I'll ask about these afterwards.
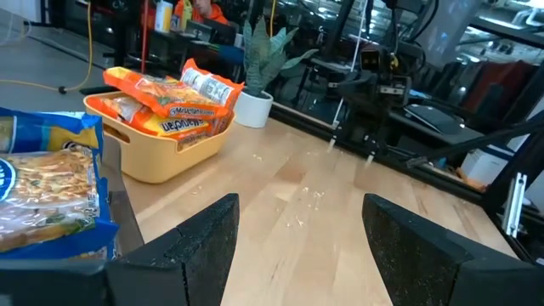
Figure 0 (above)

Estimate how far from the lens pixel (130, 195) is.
346 millimeters or so.

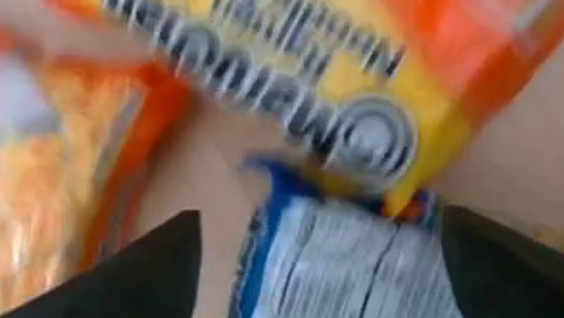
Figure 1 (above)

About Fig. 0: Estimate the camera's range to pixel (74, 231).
Somewhere near 149 millimeters.

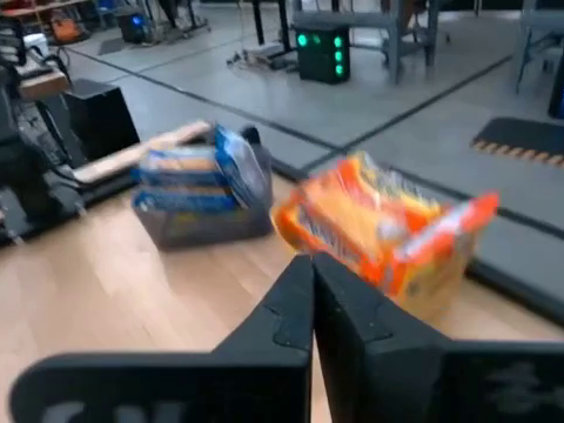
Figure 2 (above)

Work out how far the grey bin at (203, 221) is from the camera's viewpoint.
About 534 millimeters.

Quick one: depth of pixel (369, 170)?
The depth is 428 millimeters.

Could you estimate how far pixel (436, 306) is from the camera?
398 millimeters from the camera.

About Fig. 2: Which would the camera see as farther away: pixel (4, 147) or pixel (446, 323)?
Pixel (4, 147), I'd say.

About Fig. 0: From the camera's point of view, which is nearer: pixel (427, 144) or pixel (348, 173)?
The closer one is pixel (348, 173).

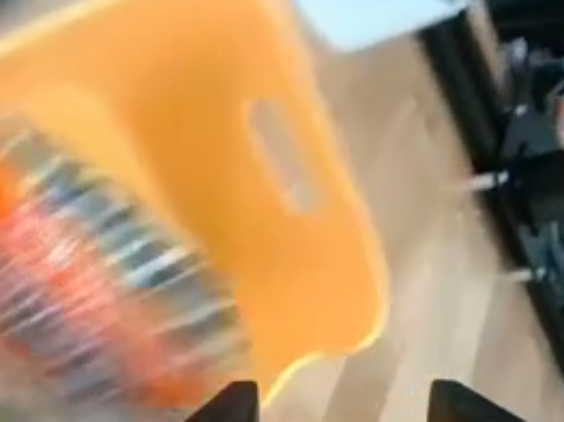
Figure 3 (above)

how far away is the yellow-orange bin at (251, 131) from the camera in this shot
Roughly 263 millimeters.

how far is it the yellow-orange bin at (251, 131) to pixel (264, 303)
Roughly 66 millimeters in a straight line.

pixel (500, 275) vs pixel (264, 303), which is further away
Pixel (500, 275) is deeper.

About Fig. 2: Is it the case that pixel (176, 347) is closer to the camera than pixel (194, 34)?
yes

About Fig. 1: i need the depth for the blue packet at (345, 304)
121 millimeters or so.

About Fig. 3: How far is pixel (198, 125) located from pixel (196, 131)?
Just about 3 millimeters.

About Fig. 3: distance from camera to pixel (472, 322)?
The depth is 542 millimeters.

